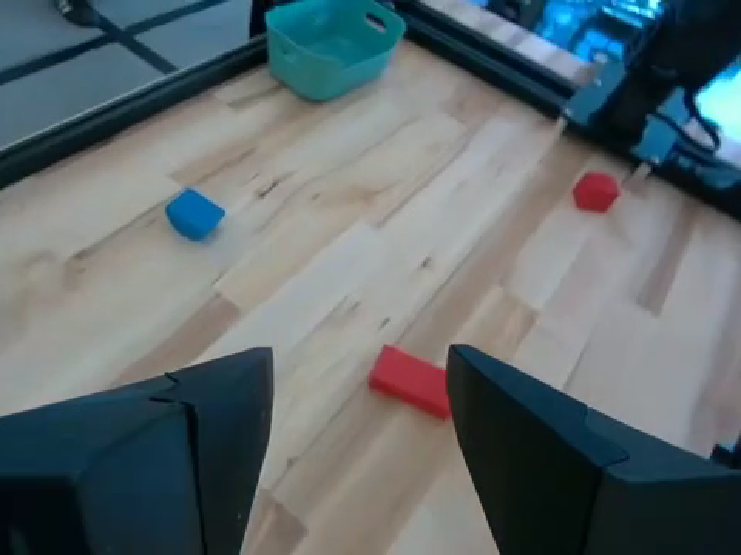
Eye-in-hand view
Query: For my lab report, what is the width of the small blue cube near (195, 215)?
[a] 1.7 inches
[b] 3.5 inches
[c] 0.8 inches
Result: a
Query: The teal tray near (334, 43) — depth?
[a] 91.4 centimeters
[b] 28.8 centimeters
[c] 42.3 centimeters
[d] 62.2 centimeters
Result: d
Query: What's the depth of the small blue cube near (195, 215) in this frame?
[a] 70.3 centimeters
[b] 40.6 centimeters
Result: b
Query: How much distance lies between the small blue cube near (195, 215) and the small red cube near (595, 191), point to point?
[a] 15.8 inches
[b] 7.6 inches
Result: a
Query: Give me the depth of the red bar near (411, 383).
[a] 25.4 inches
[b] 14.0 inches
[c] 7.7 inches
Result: b
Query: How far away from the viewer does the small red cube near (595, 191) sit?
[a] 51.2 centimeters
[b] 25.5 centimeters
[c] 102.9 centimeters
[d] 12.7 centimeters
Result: a
